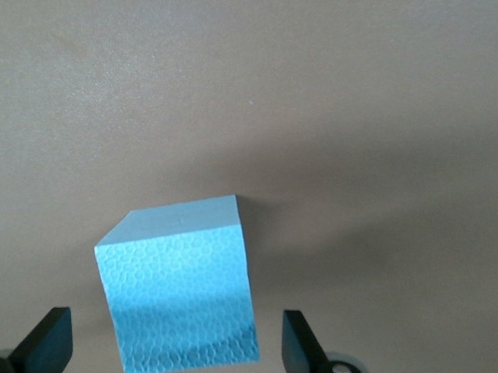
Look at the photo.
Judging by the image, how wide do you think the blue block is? About 57mm.
